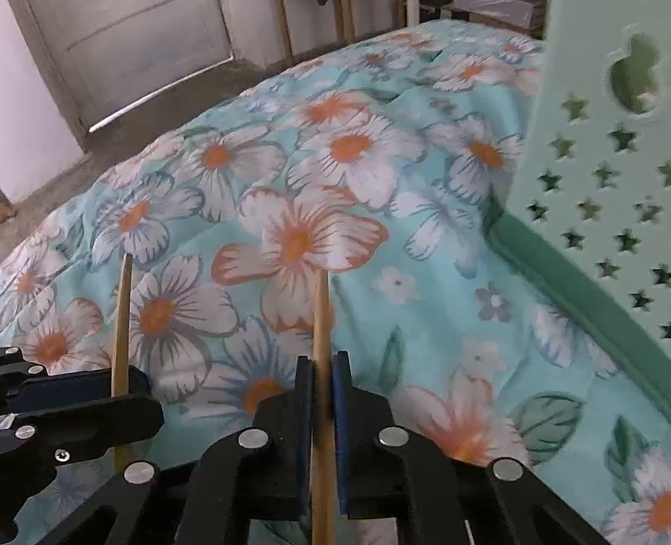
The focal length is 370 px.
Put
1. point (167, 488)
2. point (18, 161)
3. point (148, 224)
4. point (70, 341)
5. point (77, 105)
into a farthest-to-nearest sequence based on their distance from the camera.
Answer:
point (77, 105) > point (18, 161) > point (148, 224) > point (70, 341) > point (167, 488)

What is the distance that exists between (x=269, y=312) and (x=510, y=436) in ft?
0.328

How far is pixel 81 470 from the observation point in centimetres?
10.6

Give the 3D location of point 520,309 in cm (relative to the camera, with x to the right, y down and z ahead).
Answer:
(7.4, 1.4, 13.5)

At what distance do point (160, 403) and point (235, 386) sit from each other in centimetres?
2.8

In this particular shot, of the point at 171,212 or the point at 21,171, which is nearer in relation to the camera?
the point at 171,212

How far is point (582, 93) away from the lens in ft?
0.276

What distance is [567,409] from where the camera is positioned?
10.9 centimetres

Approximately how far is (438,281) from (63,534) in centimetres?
13.8

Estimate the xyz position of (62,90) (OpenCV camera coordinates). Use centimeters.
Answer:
(-112.8, -77.0, 108.9)

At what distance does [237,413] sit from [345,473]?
5.9cm

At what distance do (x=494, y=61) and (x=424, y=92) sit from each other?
0.084 metres

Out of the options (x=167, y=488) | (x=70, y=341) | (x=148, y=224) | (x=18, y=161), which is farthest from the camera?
(x=18, y=161)

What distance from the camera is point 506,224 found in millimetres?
149

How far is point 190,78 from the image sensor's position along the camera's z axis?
4.858 feet

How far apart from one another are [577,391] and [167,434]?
0.153m

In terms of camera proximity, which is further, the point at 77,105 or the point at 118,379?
the point at 77,105

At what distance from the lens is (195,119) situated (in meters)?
0.260

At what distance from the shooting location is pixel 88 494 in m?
0.101

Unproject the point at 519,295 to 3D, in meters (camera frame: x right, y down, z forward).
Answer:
(0.076, 0.009, 0.139)

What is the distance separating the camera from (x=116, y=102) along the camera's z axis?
135.0 cm

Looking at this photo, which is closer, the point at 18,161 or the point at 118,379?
the point at 118,379

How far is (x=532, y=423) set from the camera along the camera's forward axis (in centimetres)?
10.8
